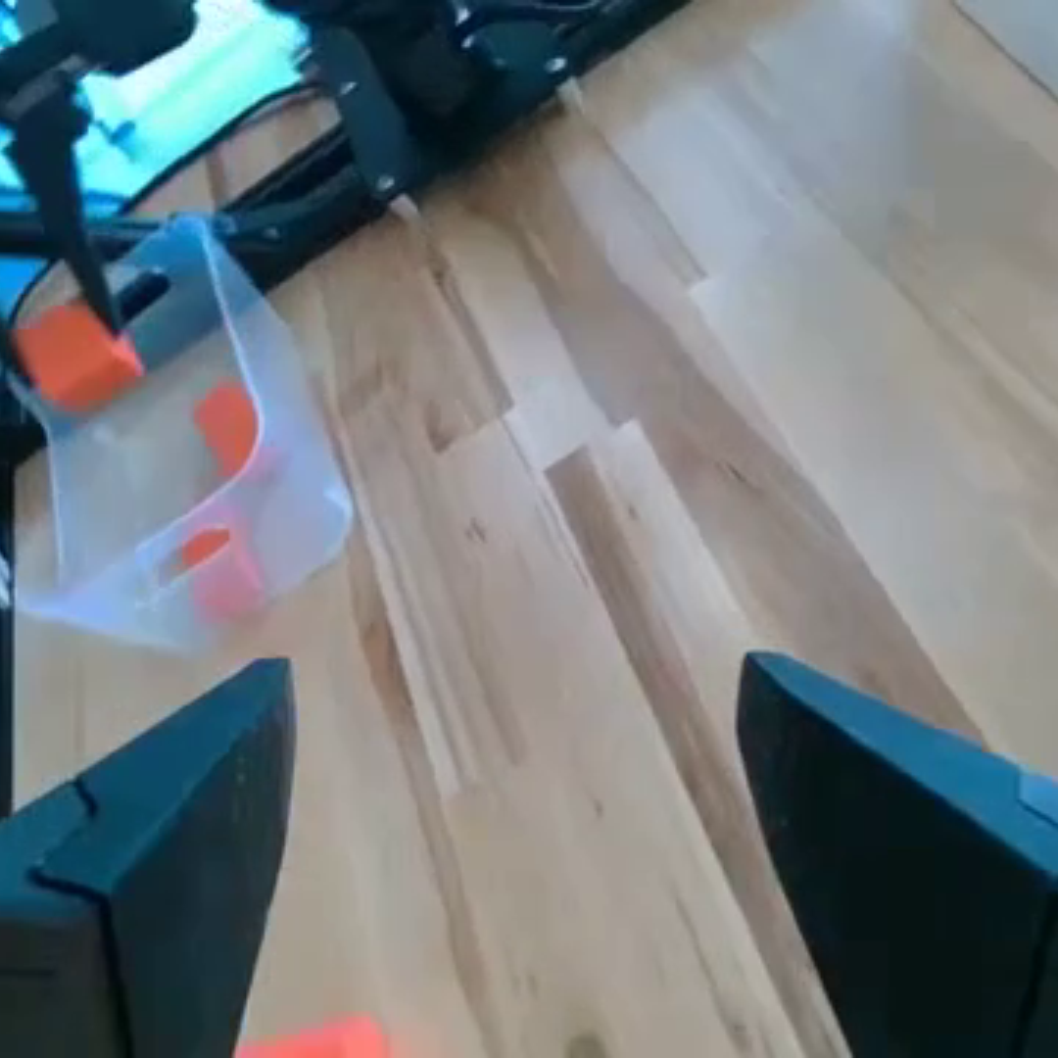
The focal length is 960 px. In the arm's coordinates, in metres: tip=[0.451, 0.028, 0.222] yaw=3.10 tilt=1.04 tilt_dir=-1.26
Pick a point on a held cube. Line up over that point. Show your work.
Held cube: at (89, 357)
Spot straight below the gripper: (875, 968)
Error right in the image ≈ -0.194 m
Error up in the image ≈ 0.195 m
Image right, in the arm's axes = (cos(yaw), sin(yaw)) = (cos(3.10), sin(3.10)) = (-0.999, 0.042)
Image up, in the arm's axes = (-sin(yaw), cos(yaw)) = (-0.042, -0.999)
Move = error right * image right + error up * image up = -0.194 * (-0.999, 0.042) + 0.195 * (-0.042, -0.999) = (0.186, -0.203) m
Goal = tip + move = (0.451, 0.028) + (0.186, -0.203) = (0.637, -0.175) m
Length of the move = sqrt(0.186^2 + (-0.203)^2) = 0.275 m
Lined up before moving (within 0.02 m)? 0.275 >= 0.02, so no
